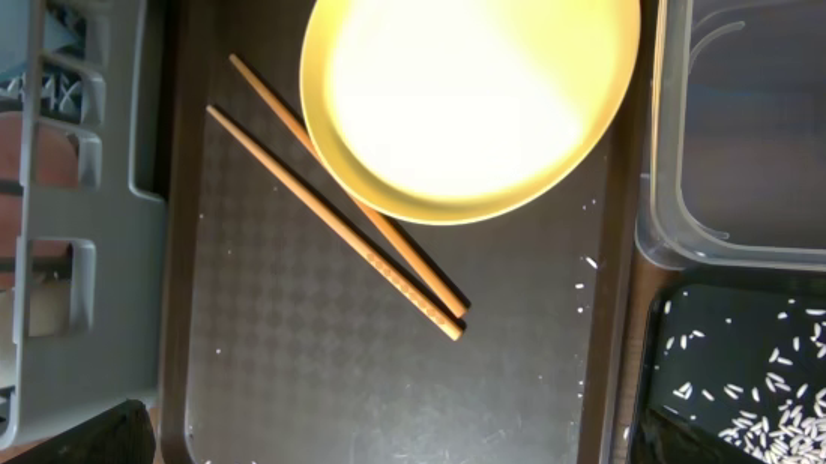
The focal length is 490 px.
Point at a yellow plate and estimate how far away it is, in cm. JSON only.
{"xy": [461, 90], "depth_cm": 27.7}
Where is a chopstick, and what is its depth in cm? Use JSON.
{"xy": [398, 280], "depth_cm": 29.3}
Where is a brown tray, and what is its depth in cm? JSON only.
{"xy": [415, 433], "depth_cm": 29.2}
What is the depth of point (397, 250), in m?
0.294
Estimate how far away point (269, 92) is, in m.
0.329
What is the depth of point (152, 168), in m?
0.359
